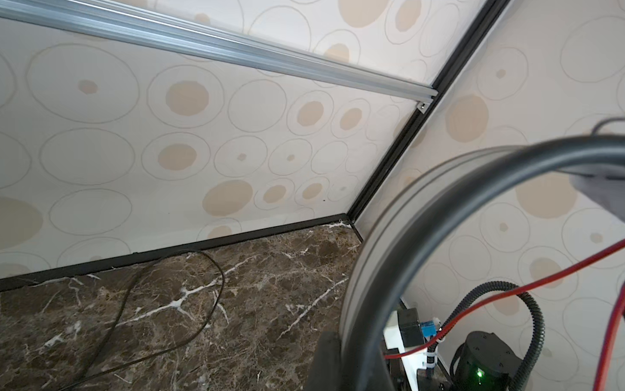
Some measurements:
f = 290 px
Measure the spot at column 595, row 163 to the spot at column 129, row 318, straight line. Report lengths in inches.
Estimated: 24.7 in.
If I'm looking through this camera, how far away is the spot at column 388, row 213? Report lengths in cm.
About 8.1 cm from the camera.
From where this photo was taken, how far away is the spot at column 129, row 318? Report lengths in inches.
20.9 in from the camera.
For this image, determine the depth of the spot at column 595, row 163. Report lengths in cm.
6.3 cm, roughly.
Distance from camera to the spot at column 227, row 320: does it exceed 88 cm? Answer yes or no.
No.
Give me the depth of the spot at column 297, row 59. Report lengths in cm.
Maybe 43.4 cm.
